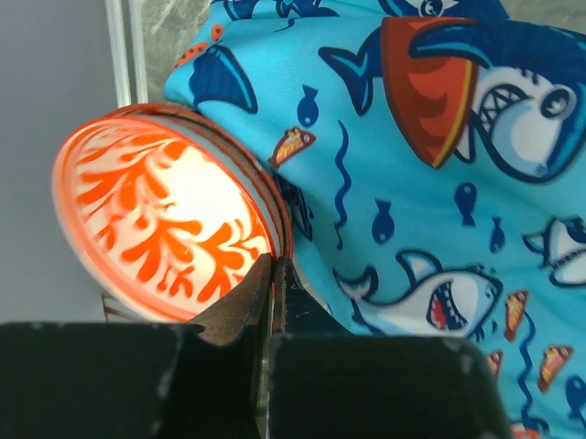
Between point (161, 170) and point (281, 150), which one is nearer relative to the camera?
point (281, 150)

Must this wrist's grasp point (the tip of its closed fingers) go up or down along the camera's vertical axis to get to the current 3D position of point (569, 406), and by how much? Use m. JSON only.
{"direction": "down", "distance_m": 0.063}

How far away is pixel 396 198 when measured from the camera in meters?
0.132

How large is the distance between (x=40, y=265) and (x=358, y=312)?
0.686ft

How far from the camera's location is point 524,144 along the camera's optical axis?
113 mm

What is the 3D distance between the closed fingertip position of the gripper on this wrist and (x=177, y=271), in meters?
0.064

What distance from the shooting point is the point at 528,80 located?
105 mm

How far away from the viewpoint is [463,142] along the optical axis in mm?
118

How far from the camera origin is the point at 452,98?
112 millimetres

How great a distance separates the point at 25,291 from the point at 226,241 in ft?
0.497

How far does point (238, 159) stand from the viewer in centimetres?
13.2

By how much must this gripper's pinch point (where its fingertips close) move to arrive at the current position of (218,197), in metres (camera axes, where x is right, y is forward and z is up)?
(-0.029, 0.020, 0.029)

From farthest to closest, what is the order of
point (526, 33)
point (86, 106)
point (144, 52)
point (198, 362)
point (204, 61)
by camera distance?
point (86, 106) > point (144, 52) > point (204, 61) > point (526, 33) > point (198, 362)

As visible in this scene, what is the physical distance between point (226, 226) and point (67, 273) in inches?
6.26

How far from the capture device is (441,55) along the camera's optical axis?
0.358ft

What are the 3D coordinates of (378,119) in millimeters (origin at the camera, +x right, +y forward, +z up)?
(30, 124, 35)

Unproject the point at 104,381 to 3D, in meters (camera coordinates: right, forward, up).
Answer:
(-0.016, 0.031, -0.014)

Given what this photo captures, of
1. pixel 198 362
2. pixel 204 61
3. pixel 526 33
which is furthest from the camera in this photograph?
pixel 204 61

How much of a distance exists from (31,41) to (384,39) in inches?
7.27

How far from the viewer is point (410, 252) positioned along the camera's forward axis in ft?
0.452

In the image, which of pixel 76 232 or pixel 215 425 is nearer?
pixel 215 425

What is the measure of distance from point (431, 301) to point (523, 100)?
83mm

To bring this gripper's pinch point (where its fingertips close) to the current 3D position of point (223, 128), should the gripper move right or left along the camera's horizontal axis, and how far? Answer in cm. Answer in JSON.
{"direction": "left", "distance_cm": 1.9}

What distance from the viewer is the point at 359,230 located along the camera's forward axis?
0.131 metres

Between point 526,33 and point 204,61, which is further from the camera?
point 204,61

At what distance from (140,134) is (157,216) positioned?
0.153 ft

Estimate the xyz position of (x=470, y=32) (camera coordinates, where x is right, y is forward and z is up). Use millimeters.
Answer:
(54, 108, 58)
